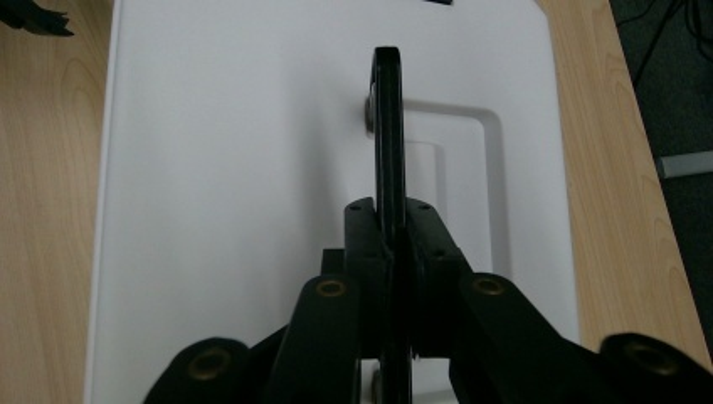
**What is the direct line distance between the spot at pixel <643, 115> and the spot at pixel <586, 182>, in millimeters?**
1144 mm

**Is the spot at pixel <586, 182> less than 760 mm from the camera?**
yep

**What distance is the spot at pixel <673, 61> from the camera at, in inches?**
48.4 in

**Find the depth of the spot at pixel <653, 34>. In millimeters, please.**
1226 mm

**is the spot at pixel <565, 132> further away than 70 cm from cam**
nope

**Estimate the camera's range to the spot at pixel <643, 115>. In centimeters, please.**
118.0 cm

